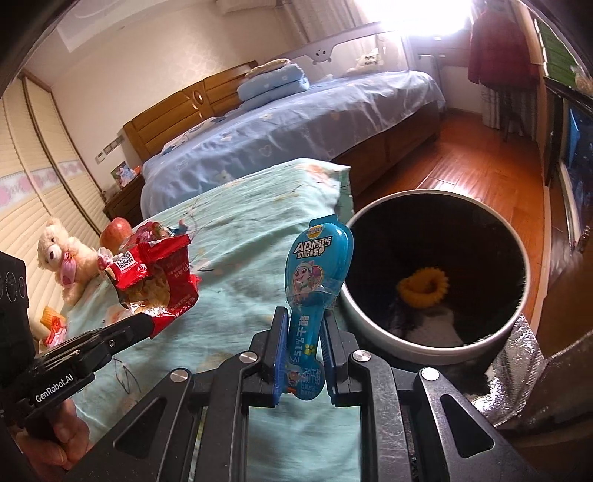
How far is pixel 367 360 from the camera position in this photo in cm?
7.5

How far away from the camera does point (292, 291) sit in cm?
12.0

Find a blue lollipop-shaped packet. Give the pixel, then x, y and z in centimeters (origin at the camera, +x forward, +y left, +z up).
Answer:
[318, 267], at (11.7, -0.9, -0.7)

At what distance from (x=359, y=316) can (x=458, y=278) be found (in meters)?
0.19

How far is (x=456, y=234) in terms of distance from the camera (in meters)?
0.24

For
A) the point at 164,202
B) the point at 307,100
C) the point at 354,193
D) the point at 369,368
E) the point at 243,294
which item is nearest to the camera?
the point at 369,368

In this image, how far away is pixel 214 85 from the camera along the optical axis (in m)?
1.95

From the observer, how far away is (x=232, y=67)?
6.515 ft

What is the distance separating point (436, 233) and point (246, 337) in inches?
10.10

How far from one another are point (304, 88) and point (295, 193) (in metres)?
1.64

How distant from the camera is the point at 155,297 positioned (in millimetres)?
147

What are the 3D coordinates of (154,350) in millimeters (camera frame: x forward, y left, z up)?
(183, 150, -98)

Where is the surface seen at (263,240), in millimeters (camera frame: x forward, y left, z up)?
(236, 40, 15)

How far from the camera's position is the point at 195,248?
0.954 feet

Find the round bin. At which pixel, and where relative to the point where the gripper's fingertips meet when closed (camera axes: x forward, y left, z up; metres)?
(374,334), offset (0.025, -0.052, -0.022)

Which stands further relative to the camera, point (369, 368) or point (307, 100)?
point (307, 100)

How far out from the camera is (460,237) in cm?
24.1
